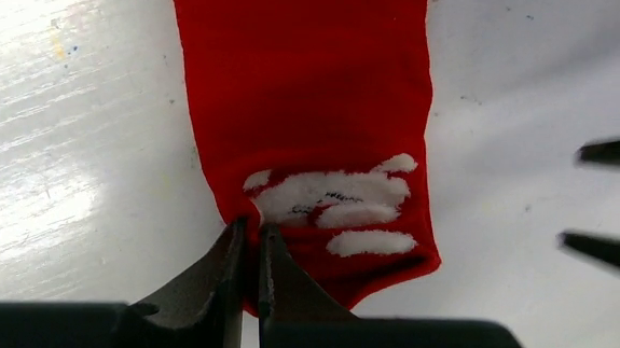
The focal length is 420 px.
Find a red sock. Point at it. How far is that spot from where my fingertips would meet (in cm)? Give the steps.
Where the fingertips would meet: at (256, 229), depth ≈ 14.9 cm
Red sock: at (302, 12), depth ≈ 12.7 cm
Forward = object depth − fingertip depth = 12.7 − 14.9 = -2.2 cm
Right of the fingertips ≈ 1.5 cm
Down from the fingertips ≈ -6.8 cm
Total distance = √(forward² + right² + down²) = √((-2.2)² + 1.5² + (-6.8)²) = 7.3 cm
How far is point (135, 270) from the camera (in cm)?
15.2
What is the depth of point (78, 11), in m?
0.12
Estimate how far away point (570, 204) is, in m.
0.19
